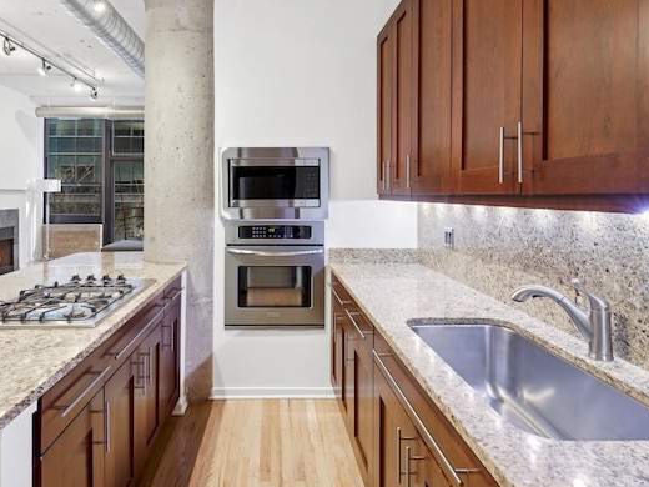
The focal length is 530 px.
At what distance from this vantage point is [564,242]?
1.84 meters

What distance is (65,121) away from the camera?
8.95 metres

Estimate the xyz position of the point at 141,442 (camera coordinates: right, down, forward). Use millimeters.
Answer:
(-806, 877, 2283)

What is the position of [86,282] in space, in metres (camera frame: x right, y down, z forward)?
(-1.14, 0.19, 2.47)

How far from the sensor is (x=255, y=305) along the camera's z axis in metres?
3.53

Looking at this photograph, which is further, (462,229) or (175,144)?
(175,144)

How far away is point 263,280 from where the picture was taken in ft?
11.6

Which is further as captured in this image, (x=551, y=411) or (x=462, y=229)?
(x=462, y=229)

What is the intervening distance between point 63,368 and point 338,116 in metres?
2.63

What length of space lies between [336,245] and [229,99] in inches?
47.7

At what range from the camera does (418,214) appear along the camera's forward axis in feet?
11.7

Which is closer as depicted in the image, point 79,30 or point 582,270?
point 582,270

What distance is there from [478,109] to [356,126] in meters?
1.80

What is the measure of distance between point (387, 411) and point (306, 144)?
7.07 ft

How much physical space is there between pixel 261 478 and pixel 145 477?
57 centimetres

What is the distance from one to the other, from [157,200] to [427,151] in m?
1.85

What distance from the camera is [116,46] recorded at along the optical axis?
477 centimetres

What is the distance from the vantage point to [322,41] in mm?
3526

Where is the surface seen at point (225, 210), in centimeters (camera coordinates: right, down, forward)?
(-65, -22, 344)

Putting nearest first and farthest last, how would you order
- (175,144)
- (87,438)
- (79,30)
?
(87,438) < (175,144) < (79,30)

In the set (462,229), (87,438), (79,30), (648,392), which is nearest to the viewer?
(648,392)

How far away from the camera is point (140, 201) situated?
28.9ft

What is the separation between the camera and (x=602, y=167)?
3.65 feet
